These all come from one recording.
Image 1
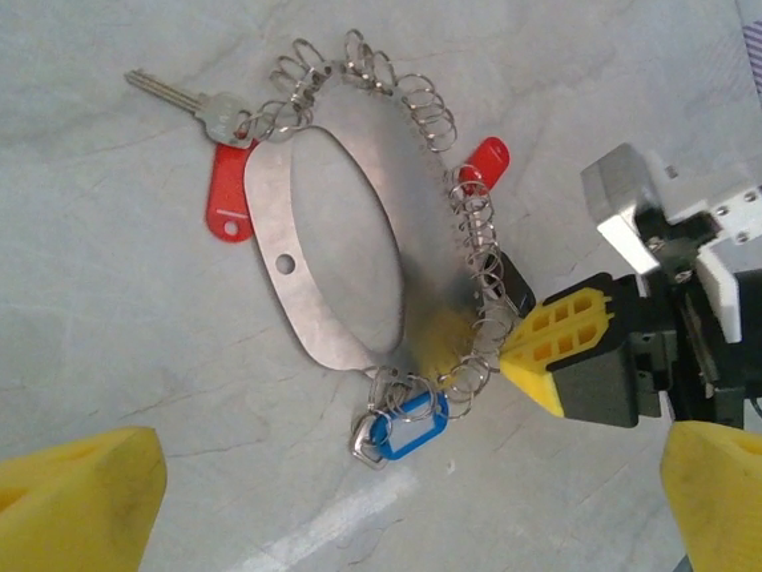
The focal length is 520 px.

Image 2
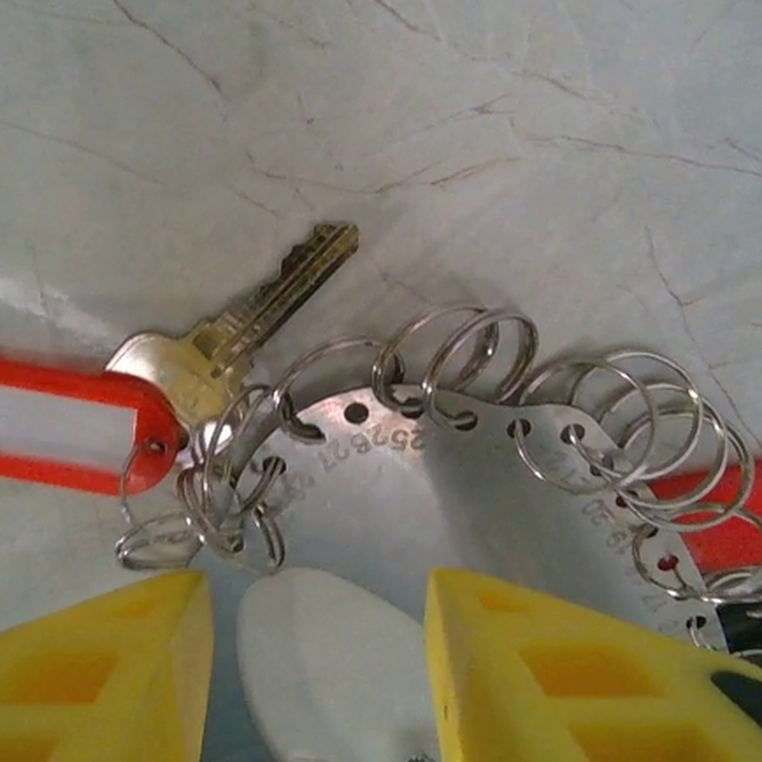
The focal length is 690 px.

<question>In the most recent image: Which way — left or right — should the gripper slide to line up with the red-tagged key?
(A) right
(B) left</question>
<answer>B</answer>
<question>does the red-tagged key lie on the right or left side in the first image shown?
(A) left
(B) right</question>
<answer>A</answer>
